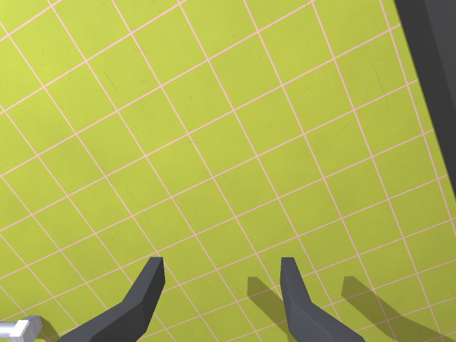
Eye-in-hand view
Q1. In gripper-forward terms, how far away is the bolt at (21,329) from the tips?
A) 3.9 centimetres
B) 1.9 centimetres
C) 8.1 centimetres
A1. A

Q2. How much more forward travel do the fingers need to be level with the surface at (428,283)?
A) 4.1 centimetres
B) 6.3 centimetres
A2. A

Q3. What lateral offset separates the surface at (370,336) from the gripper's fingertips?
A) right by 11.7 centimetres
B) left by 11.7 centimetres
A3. A

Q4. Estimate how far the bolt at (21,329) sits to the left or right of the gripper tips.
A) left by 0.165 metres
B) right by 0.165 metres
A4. A

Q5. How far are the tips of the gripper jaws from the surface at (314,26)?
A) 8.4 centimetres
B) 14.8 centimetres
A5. B

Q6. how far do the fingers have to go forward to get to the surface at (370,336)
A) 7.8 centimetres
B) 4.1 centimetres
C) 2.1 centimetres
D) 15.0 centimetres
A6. B

